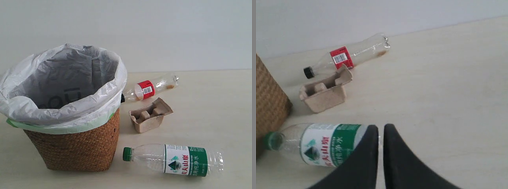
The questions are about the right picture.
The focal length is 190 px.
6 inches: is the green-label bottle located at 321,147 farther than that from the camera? Yes.
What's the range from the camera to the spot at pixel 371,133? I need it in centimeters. 10.2 centimeters.
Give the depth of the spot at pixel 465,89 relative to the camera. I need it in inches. 14.9 inches.
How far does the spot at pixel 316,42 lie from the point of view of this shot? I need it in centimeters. 71.4 centimeters.
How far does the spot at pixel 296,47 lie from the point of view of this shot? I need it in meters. 0.737 meters.
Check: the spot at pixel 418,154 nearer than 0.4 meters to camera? Yes.
